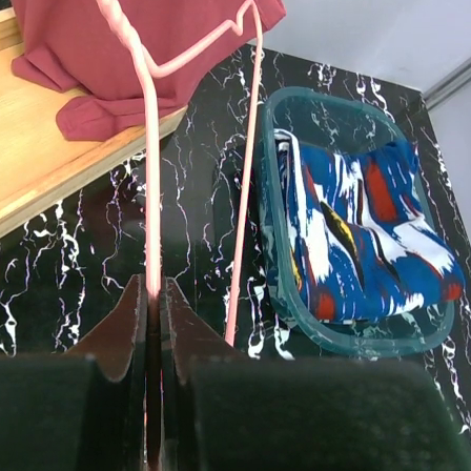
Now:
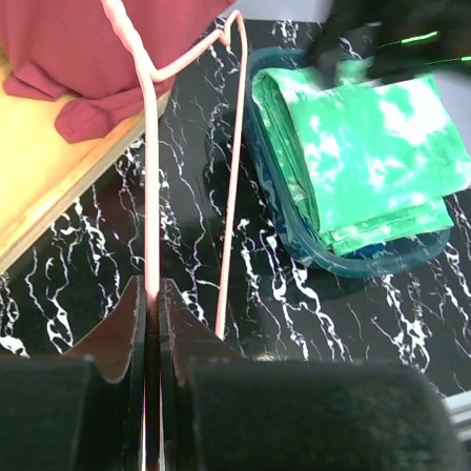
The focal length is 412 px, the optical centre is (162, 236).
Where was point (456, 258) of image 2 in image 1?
[452, 351]
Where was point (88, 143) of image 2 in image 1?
[86, 144]
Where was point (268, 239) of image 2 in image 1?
[256, 288]
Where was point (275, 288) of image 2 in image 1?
[252, 344]
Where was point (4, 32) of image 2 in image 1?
[23, 9]
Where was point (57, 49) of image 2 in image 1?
[74, 39]
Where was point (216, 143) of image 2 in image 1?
[223, 174]
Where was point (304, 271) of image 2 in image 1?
[286, 332]
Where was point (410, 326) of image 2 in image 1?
hidden
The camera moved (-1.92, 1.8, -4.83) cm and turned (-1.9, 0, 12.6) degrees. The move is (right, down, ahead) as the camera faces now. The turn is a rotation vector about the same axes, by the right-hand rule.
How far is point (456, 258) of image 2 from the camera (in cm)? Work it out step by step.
In image 1: (452, 351)
Lens distortion: too large to triangulate
Depth ≈ 64.9 cm
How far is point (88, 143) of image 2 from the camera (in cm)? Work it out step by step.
In image 1: (86, 144)
Lens distortion: small
Corrected for the turn = (86, 144) rotated by (1.9, 0, -12.6) degrees = (66, 149)
Shift in x = 66 − 88 = -22 px
Pixels from centre = 66 − 162 = -96 px
Depth = (focal length × move right − pixels from centre × move ahead) / shift = (412 × (-1.92) − (-96) × (-4.83)) / (-22) = (-791.04 − 463.68) / (-22) = -1254.72 / (-22) = 57.0 cm
